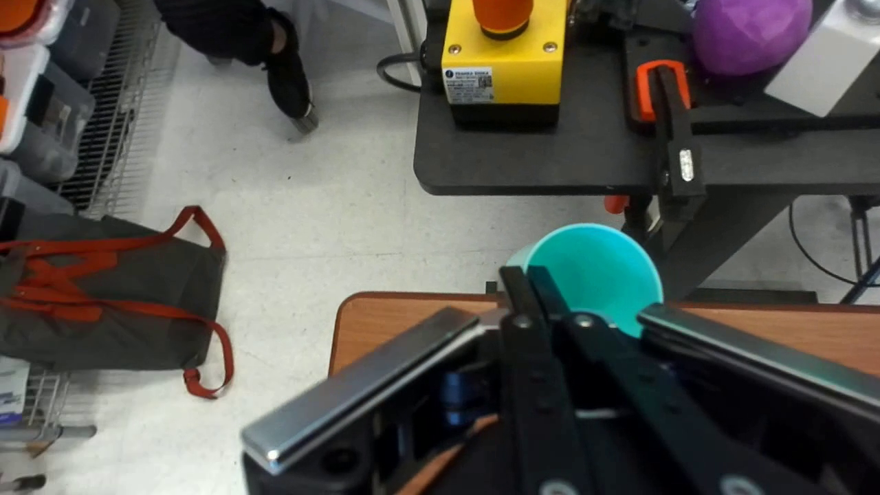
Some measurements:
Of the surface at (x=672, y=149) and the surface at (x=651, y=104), the surface at (x=672, y=149) is higher.
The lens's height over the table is 295 mm.
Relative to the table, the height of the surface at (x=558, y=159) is 0 mm.
